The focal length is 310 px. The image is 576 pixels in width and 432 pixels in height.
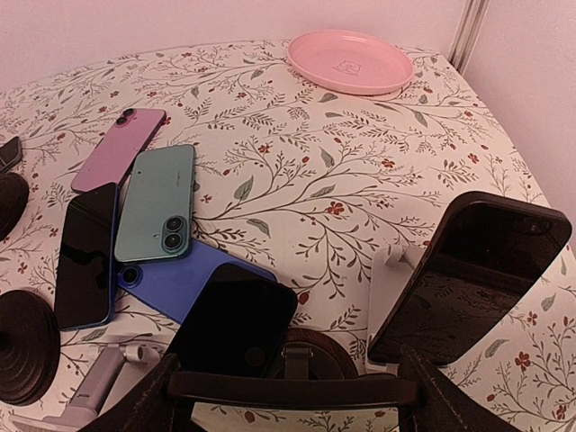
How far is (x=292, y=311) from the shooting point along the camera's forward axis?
215 mm

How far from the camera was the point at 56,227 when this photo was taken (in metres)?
0.266

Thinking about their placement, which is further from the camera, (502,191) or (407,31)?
(407,31)

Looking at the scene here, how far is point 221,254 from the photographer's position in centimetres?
25.0

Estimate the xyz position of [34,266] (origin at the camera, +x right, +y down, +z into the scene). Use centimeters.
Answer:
(-26.3, 5.4, 23.9)

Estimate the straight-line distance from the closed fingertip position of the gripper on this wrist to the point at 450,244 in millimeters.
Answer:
81

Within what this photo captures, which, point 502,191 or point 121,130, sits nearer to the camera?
point 502,191

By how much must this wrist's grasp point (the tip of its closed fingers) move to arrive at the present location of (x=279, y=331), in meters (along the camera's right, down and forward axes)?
(-0.008, 0.031, 0.113)

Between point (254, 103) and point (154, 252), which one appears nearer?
point (154, 252)

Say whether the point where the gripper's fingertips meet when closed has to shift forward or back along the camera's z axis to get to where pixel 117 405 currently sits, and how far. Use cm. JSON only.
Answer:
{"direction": "back", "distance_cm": 3.4}

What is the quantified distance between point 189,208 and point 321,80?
9.82 inches

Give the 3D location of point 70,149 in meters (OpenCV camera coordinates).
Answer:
(-0.292, -0.086, 0.333)

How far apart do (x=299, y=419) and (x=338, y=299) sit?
0.100m

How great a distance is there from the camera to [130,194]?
0.276 m

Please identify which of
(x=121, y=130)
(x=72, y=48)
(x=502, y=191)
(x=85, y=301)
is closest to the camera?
(x=85, y=301)

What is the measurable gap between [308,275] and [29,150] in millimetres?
437

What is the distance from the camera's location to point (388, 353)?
7.24 inches

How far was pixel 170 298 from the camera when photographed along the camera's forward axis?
22.7 centimetres

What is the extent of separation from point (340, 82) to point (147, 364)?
15.33 inches

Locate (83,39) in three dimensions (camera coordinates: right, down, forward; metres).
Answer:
(-0.394, -0.335, 0.429)

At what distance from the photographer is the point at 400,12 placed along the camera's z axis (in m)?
0.456

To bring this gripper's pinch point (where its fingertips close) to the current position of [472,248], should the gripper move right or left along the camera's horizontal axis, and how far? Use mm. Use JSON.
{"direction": "right", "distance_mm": 78}

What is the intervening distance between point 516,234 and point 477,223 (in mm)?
22

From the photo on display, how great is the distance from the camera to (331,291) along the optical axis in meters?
0.242

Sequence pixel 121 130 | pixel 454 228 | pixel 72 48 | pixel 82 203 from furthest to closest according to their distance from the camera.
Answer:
pixel 72 48
pixel 121 130
pixel 82 203
pixel 454 228

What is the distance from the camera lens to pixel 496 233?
4.27 inches

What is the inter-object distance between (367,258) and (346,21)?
445mm
